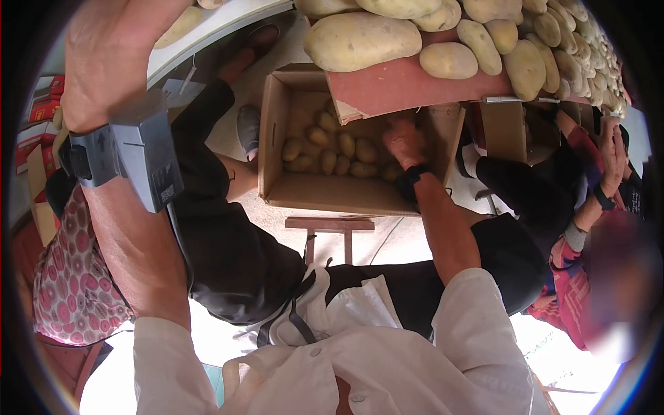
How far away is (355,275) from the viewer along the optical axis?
41.1cm

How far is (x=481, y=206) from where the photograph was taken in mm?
734

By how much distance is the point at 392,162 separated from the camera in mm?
588

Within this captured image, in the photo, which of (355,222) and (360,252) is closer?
(355,222)

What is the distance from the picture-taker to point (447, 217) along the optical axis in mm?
330

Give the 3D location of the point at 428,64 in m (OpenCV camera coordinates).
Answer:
(0.103, -0.156, 0.170)

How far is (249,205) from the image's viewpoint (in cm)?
71.1

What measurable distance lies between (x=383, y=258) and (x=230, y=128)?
0.69m

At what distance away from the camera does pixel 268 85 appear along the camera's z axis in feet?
1.10

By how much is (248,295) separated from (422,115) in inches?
23.87

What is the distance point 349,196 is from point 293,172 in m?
0.20

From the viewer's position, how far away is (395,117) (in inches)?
18.00

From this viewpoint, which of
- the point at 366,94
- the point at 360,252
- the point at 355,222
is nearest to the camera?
the point at 366,94

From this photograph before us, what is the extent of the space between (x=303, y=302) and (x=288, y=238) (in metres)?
0.44

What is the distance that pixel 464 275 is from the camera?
253 mm

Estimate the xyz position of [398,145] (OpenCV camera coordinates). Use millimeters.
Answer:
(144, -142, 435)

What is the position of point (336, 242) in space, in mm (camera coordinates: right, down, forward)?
(16, 118, 777)

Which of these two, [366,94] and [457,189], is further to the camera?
[457,189]

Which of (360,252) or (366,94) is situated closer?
(366,94)

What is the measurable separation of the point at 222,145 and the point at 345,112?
0.56 meters

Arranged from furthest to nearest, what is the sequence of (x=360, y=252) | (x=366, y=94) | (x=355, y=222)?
(x=360, y=252)
(x=355, y=222)
(x=366, y=94)

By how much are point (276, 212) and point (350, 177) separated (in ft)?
0.93

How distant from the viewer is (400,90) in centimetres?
20.5
